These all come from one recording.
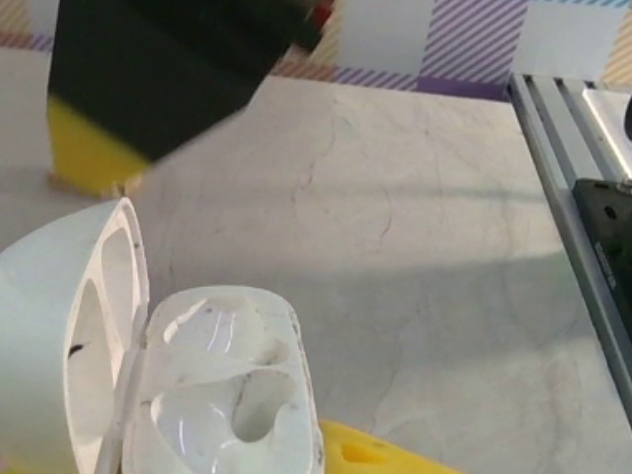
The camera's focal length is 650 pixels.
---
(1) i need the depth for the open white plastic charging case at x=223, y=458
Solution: ~6.2 centimetres
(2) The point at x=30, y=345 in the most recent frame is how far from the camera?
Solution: ~5.7 centimetres
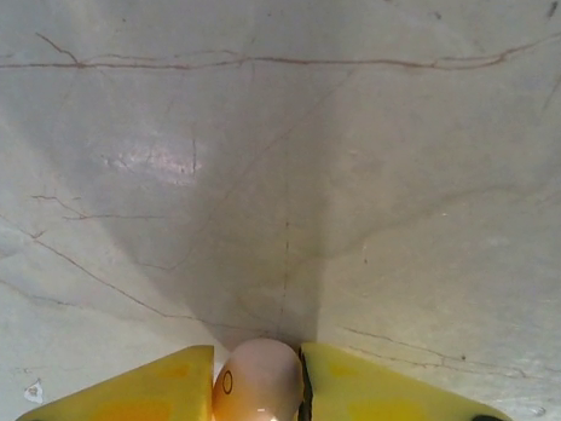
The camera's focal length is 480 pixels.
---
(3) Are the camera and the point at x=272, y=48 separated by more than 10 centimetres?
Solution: no
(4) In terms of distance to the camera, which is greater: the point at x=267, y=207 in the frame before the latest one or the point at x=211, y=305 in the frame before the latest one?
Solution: the point at x=267, y=207 in the frame before the latest one
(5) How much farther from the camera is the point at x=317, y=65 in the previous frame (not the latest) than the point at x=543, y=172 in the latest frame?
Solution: 63.5 centimetres
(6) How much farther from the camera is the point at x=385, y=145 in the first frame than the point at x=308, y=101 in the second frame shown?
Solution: 47.6 centimetres
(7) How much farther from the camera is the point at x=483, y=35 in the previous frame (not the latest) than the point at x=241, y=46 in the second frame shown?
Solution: 60.7 centimetres
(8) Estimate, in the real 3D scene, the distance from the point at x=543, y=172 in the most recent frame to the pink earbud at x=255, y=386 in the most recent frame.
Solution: ~5.6 centimetres
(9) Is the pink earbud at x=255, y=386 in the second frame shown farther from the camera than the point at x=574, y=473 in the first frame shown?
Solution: no
